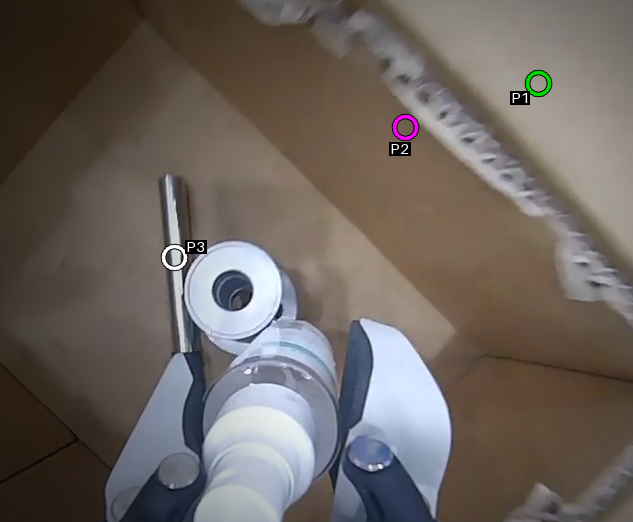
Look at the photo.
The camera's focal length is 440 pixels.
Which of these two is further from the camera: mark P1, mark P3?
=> mark P3
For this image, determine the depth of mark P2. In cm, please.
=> 14.1
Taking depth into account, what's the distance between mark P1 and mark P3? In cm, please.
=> 20.3
